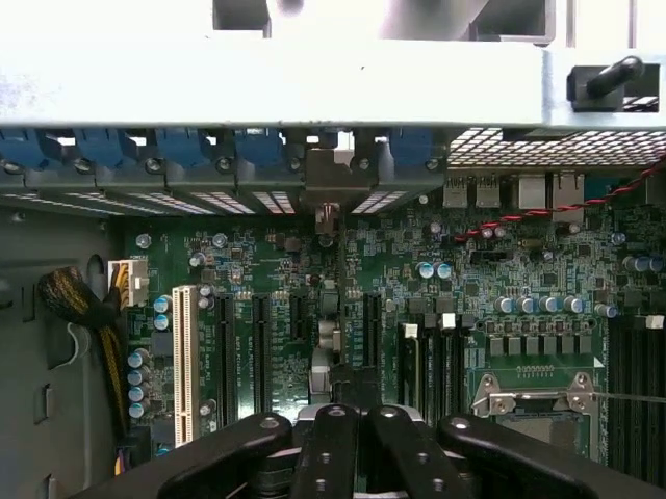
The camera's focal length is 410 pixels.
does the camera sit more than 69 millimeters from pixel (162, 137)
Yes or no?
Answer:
Yes.
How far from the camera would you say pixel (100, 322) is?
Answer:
About 171 millimeters.
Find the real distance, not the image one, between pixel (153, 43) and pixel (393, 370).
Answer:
About 201 millimeters.
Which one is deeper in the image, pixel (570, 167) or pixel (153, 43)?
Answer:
Pixel (570, 167).
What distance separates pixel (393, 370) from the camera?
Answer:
About 233 millimeters.
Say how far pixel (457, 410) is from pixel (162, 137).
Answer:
About 210 millimeters.
